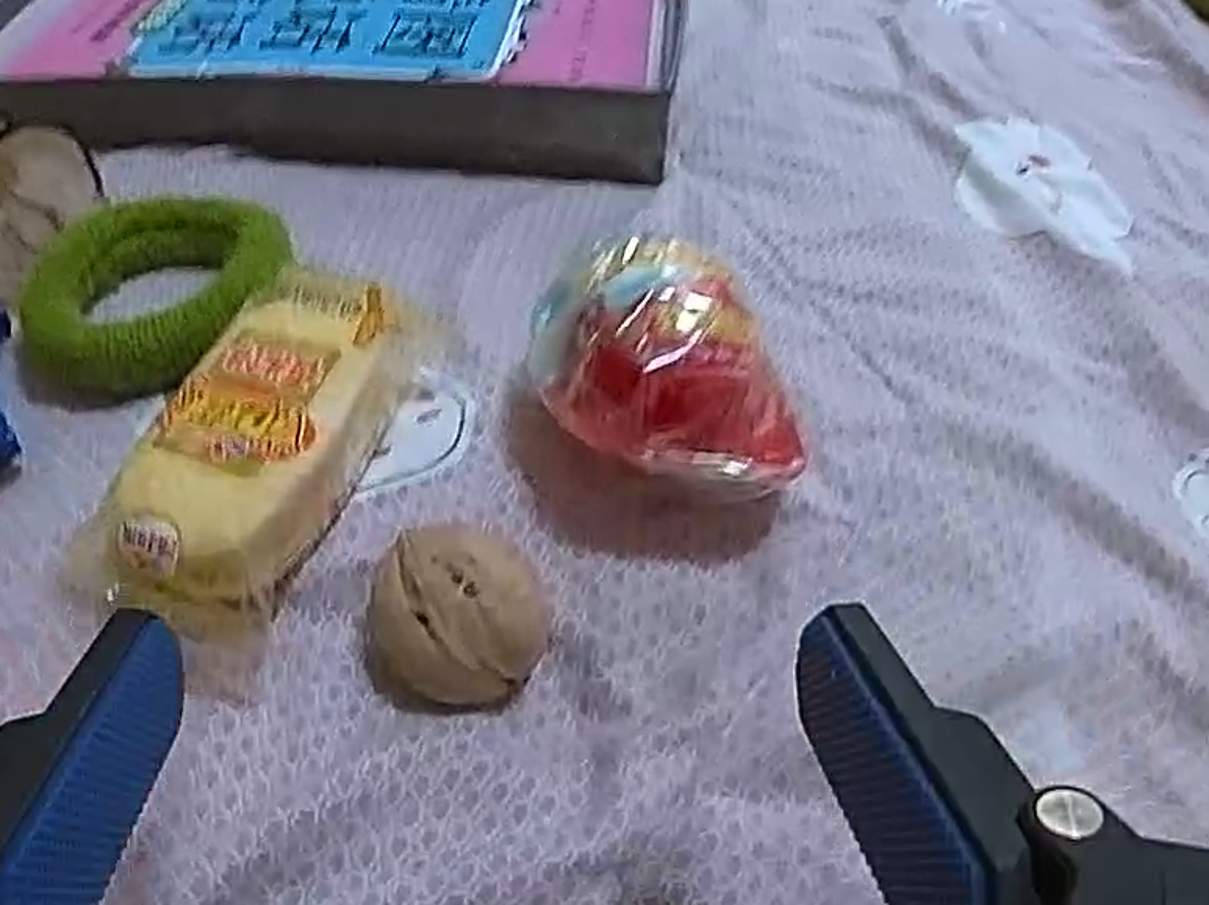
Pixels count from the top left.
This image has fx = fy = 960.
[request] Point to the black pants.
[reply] This photo doesn't show any black pants.
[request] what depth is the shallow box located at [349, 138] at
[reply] ~12.5 inches
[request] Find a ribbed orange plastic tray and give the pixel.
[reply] I can't see the ribbed orange plastic tray here.
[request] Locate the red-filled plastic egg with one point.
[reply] [668, 383]
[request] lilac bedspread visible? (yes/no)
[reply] Yes
